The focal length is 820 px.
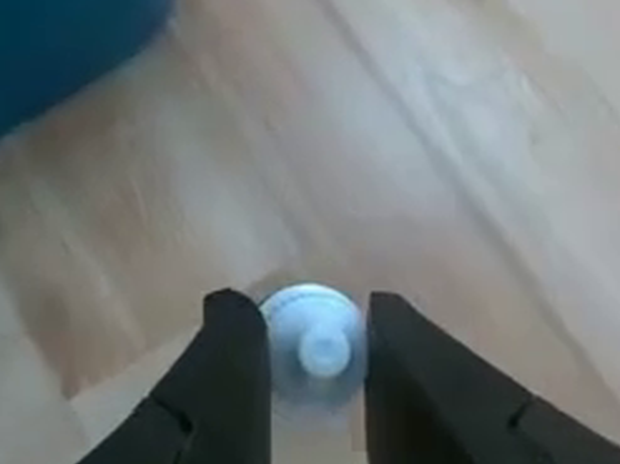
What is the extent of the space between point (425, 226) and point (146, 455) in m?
0.09

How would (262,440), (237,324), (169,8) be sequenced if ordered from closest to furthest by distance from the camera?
(262,440) < (237,324) < (169,8)

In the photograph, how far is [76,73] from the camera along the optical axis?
0.437ft

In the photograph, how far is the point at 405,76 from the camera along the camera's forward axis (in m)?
0.15

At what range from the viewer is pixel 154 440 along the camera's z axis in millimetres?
67

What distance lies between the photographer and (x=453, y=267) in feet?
0.47

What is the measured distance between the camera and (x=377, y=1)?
0.15 metres

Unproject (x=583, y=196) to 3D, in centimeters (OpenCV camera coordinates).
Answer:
(4.7, -0.6, 14.6)

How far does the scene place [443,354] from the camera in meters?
0.09

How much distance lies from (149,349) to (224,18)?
6.2 cm

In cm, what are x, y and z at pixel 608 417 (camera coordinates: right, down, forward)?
(4.9, 3.0, 14.2)

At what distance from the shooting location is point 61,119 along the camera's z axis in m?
0.15

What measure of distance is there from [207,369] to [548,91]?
93 mm

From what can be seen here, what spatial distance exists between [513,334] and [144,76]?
80mm

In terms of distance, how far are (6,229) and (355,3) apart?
76 millimetres

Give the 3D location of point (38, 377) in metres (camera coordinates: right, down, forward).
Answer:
(-0.048, 0.025, 0.140)

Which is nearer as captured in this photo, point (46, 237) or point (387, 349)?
point (387, 349)

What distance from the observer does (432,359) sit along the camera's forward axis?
0.09 metres

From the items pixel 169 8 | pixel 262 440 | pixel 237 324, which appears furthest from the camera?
pixel 169 8

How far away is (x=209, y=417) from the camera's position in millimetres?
71

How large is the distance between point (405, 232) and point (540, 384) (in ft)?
0.11

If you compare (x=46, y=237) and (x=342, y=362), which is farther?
(x=46, y=237)

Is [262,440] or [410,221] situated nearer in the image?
[262,440]
